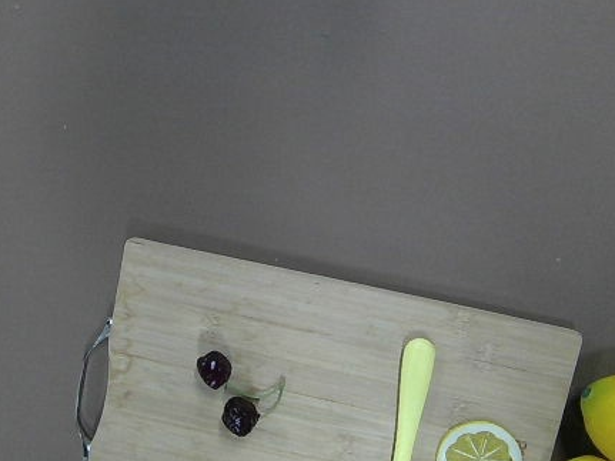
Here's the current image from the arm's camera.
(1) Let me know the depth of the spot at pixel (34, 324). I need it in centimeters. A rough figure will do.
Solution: Roughly 49 centimeters.
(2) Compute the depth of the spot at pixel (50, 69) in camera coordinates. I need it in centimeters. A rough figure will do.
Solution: Looks like 48 centimeters.
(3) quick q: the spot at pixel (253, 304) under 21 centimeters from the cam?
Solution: No.
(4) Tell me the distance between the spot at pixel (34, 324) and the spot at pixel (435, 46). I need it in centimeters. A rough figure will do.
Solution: Straight line: 36 centimeters.
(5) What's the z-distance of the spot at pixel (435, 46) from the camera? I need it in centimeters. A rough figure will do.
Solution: Roughly 47 centimeters from the viewpoint.
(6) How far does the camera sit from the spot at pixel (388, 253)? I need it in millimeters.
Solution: About 481 millimeters from the camera.
